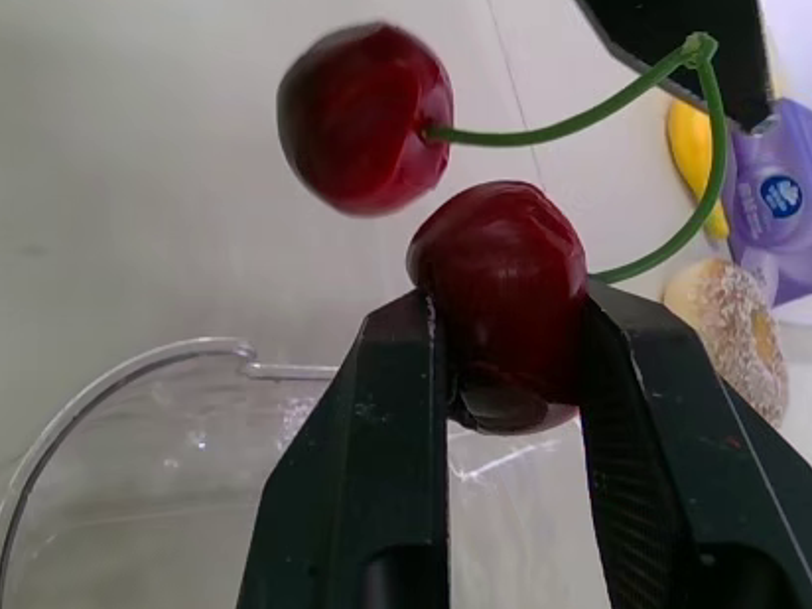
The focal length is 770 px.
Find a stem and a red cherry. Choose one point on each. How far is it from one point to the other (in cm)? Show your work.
Stem: pixel (442, 133), depth ≈ 12.5 cm
Red cherry: pixel (359, 99), depth ≈ 11.9 cm
Difference across the image ≈ 1.3 cm
Depth difference = 12.5 - 11.9 = 0.6 cm
Total distance = sqrt(difference across the image^2 + depth difference^2) = sqrt(1.3^2 + 0.6^2) = 1.4 cm
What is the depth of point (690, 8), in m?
0.120
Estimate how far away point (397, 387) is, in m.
0.072
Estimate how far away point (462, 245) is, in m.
0.092
